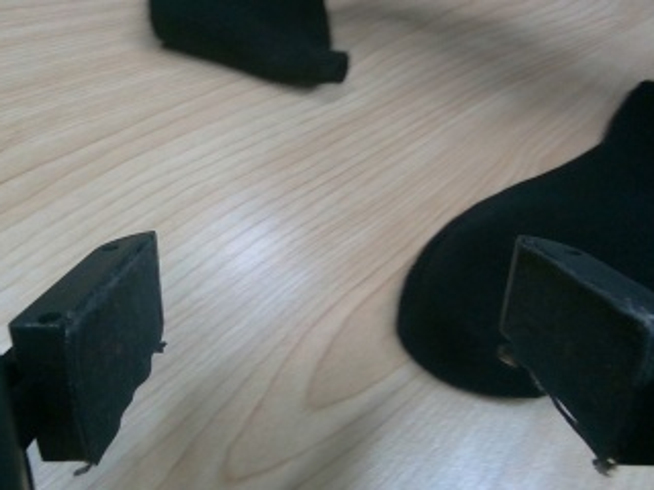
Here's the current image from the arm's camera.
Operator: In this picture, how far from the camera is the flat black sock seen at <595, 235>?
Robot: 19.4 centimeters
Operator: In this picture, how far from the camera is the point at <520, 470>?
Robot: 12.5 centimeters
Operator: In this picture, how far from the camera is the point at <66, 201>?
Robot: 13.9 centimeters
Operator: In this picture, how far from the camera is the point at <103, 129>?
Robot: 16.3 centimeters
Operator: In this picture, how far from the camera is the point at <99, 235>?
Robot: 13.5 centimeters
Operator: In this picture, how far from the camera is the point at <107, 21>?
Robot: 20.6 centimeters
